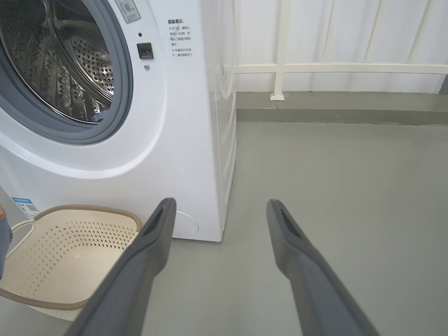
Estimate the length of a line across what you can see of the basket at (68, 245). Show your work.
Actual span ≈ 22.6 cm
Edges: (41, 311), (85, 206)
Span in pixels = √((85 - 41)² + (311 - 206)²) = 114 px
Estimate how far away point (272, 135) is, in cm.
101.8
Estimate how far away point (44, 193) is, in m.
0.55
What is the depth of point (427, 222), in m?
0.57
